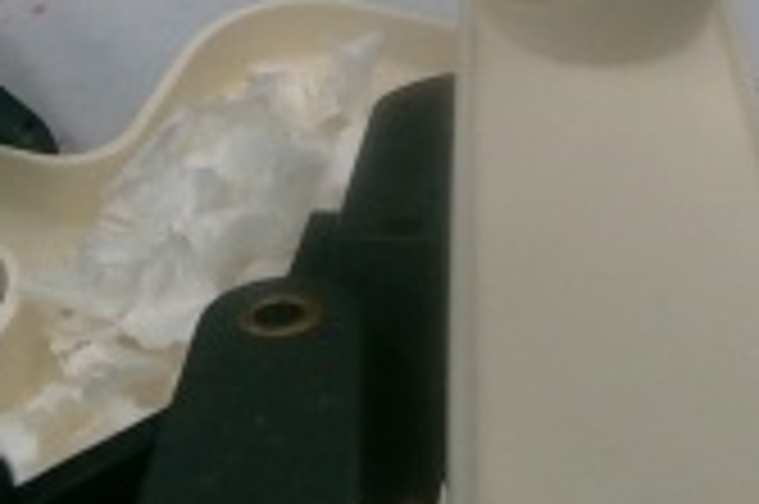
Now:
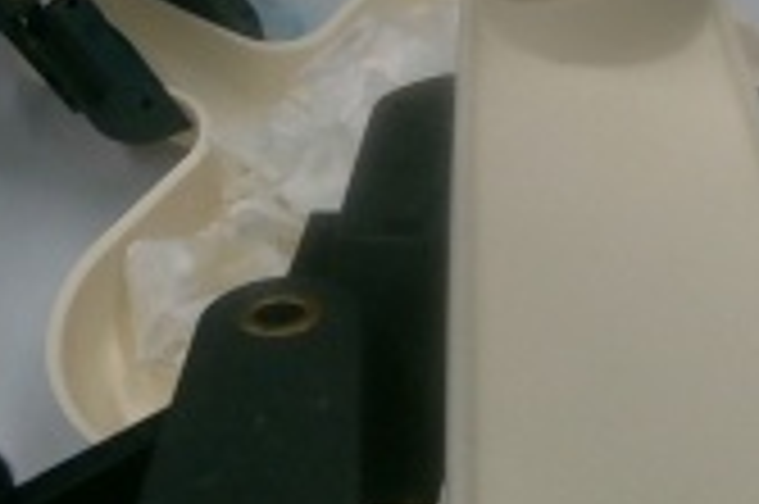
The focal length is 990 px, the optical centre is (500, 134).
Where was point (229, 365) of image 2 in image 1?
on the gripper
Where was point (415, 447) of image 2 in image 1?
on the gripper
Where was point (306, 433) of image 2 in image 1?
on the gripper
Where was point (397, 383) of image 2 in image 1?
on the gripper
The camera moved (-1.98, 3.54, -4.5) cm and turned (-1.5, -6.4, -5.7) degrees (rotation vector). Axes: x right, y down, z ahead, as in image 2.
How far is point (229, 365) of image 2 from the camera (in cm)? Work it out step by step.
Same point in image 1: it moves with the camera, so can't triangulate
Depth by eye ≈ 6.8 cm
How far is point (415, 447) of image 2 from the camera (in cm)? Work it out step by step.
Same point in image 1: it moves with the camera, so can't triangulate
Depth by eye ≈ 7.8 cm
